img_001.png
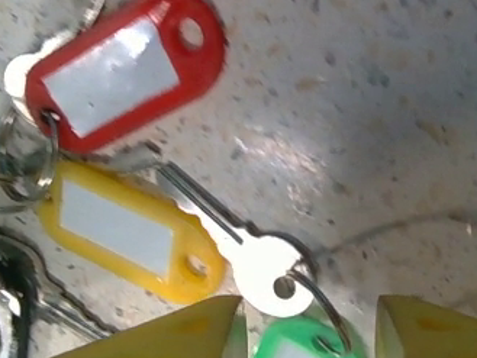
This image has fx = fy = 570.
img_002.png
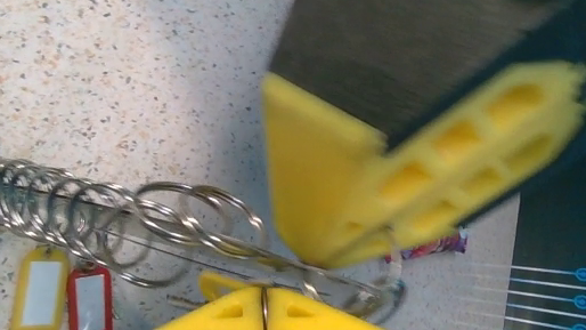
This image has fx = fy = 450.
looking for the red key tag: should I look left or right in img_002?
left
